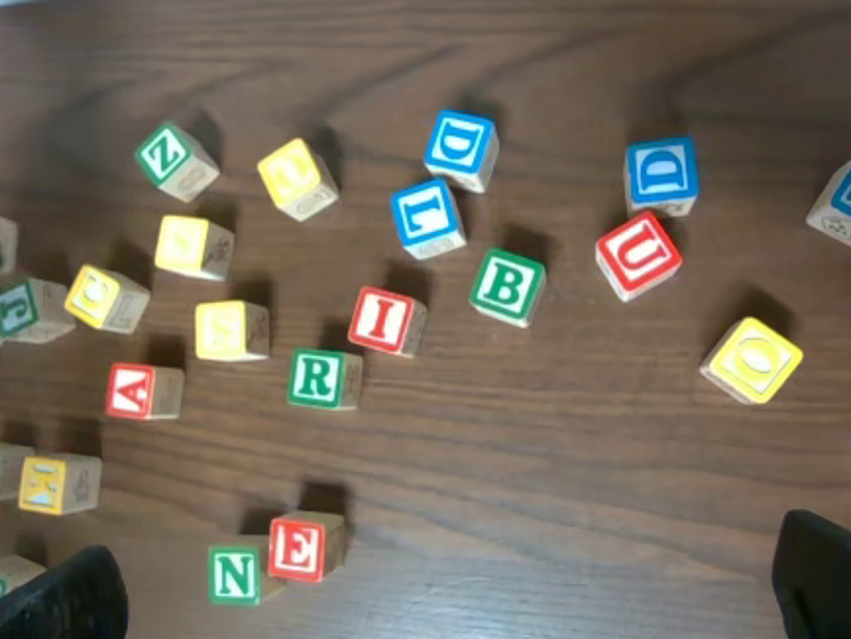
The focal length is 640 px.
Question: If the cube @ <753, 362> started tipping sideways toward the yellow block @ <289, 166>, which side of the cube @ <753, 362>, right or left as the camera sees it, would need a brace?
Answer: left

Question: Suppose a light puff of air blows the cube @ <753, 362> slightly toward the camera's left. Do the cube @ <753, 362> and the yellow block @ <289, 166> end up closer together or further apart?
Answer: closer together

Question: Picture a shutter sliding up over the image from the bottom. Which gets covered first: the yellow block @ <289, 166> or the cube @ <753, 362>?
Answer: the cube

